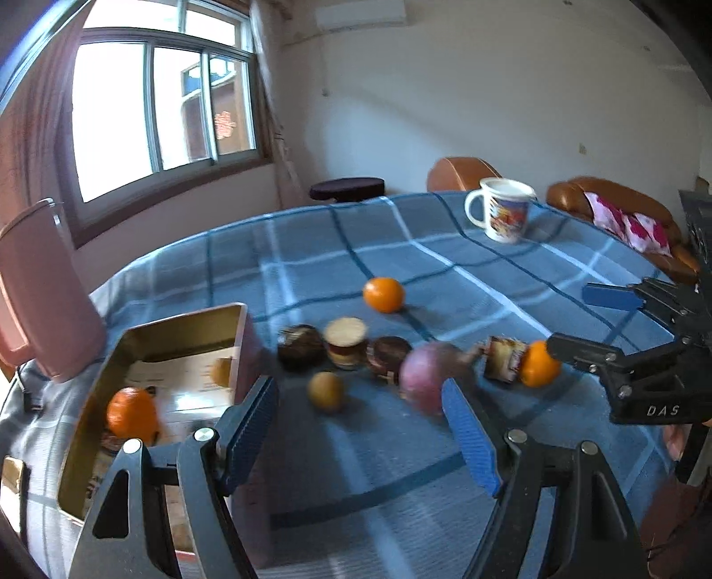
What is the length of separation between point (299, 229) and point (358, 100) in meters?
2.32

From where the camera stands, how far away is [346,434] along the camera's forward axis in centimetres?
16.5

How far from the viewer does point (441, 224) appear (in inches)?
17.65

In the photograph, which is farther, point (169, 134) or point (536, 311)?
point (169, 134)

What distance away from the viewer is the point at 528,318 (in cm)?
23.4

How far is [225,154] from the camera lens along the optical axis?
5.086 feet

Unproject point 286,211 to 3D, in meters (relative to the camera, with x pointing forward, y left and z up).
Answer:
(0.420, 0.118, 0.157)

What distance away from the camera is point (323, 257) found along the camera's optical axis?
380 millimetres

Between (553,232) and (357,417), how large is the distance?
46.4cm

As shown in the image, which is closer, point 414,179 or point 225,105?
point 225,105

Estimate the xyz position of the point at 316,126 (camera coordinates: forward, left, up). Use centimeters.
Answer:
(214.3, 39.3, 169.1)

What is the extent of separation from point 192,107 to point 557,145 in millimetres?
3035

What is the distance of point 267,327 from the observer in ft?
0.89

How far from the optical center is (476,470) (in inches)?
2.75

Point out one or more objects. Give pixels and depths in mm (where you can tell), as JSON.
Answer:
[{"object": "purple round fruit", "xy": [423, 377], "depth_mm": 153}, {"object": "small yellow fruit", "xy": [221, 371], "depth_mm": 189}, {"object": "gold tin tray", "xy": [96, 401]}, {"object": "dark stool", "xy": [347, 189], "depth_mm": 1951}]

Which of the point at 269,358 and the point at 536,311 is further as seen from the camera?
the point at 536,311

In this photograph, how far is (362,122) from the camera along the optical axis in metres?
2.07

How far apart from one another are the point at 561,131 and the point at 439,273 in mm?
2774
